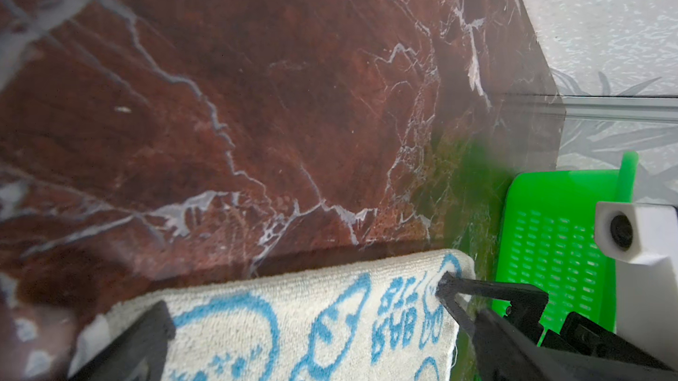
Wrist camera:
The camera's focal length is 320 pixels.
Question: Suppose a toy car drives from the green basket at <549, 255> straight to the photo's right side. Does it have to cross the middle of the photo?
Answer: no

Question: If the camera turned away from the green basket at <549, 255> by mistake, from which edge of the view would the green basket at <549, 255> leave, left or right?
Answer: right

